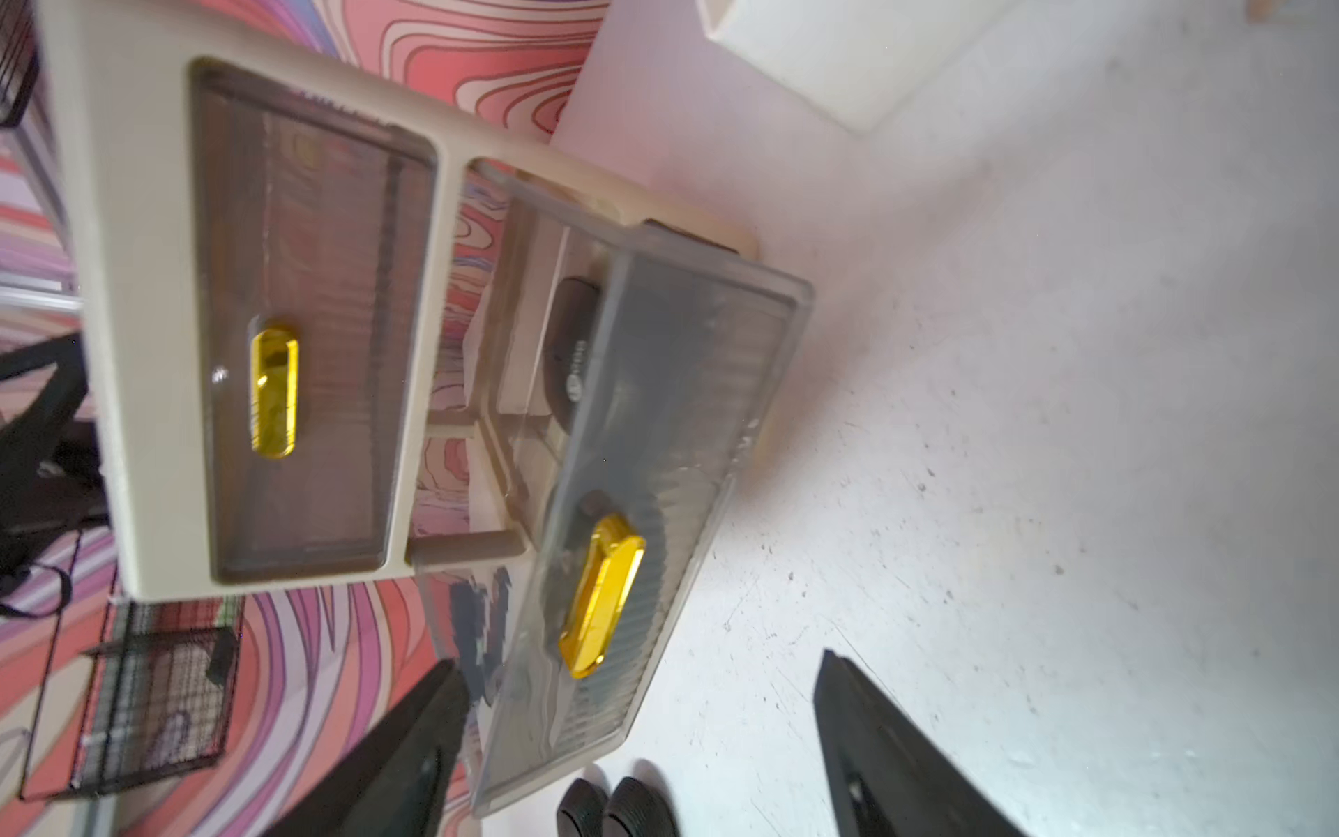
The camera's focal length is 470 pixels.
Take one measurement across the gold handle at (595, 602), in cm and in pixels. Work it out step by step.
Real span ≈ 5.5 cm
Opposite edges: (570, 670), (626, 520)
Span in the image = √((626 − 570)² + (670 − 520)²) = 160 px
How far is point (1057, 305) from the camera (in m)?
0.158
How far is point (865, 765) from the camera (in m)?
0.074
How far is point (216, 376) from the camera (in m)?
0.171
